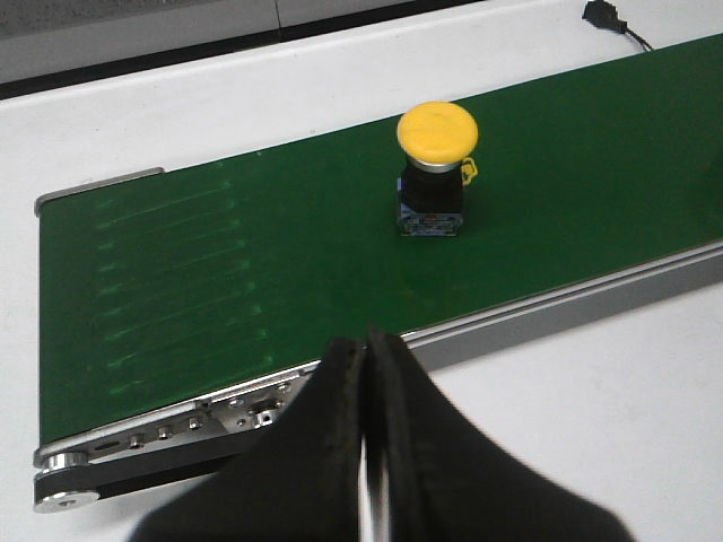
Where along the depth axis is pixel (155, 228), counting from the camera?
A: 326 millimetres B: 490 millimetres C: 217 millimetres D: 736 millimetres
A: 326 millimetres
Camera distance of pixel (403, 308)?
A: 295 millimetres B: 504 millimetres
A: 295 millimetres
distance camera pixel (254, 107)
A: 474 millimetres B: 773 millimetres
A: 474 millimetres
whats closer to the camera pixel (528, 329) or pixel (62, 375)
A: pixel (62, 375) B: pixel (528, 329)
A: pixel (62, 375)
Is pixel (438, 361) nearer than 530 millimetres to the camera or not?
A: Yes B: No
A: Yes
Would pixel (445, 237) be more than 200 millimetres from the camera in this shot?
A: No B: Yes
B: Yes
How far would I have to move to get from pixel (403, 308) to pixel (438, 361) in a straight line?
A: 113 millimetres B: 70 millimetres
B: 70 millimetres
